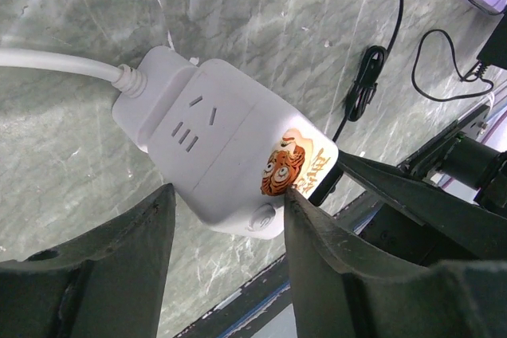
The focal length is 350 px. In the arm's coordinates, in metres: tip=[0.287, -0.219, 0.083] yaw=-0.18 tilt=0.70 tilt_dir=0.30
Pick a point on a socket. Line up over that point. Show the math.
Socket: pixel (213, 139)
Spot straight below the gripper: (229, 193)
Gap right in the image ≈ -0.006 m
Gap up in the image ≈ 0.028 m
Image right, in the arm's axes = (cos(yaw), sin(yaw)) = (cos(-0.18), sin(-0.18)) = (0.984, -0.179)
Image up, in the arm's axes = (-sin(yaw), cos(yaw)) = (0.179, 0.984)
Move = gap right × image right + gap up × image up = -0.006 × (0.984, -0.179) + 0.028 × (0.179, 0.984) = (-0.001, 0.029) m
Target = tip + move = (0.287, -0.219) + (-0.001, 0.029) = (0.286, -0.190) m
Distance to move = √((-0.001)² + 0.029²) = 0.029 m
Lined up to begin with (within 0.02 m)? 0.029 ≥ 0.02, so no
